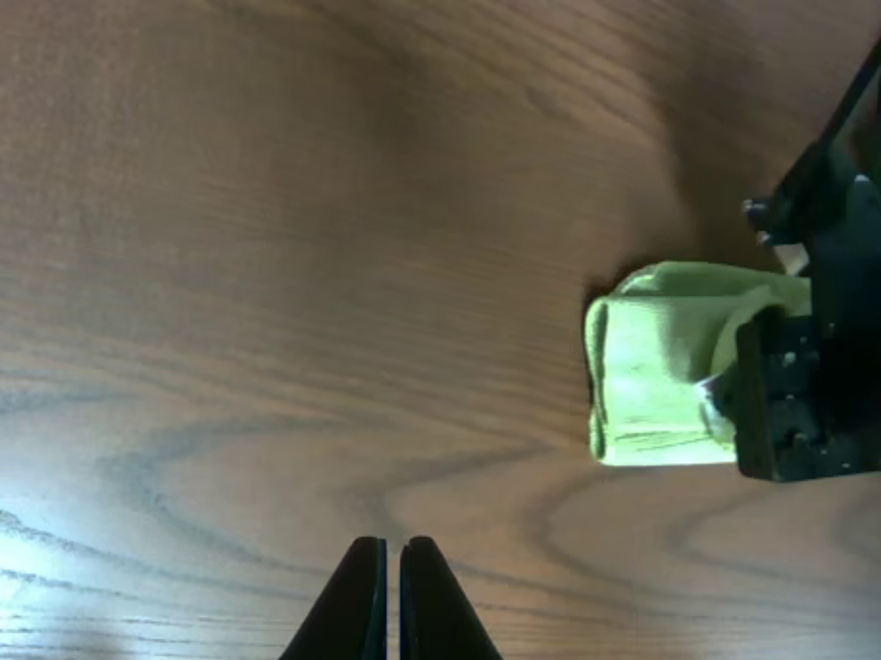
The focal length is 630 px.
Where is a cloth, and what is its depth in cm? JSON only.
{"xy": [660, 326], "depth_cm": 35.7}
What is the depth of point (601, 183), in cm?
35.6
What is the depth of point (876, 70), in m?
0.401
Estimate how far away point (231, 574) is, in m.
0.289
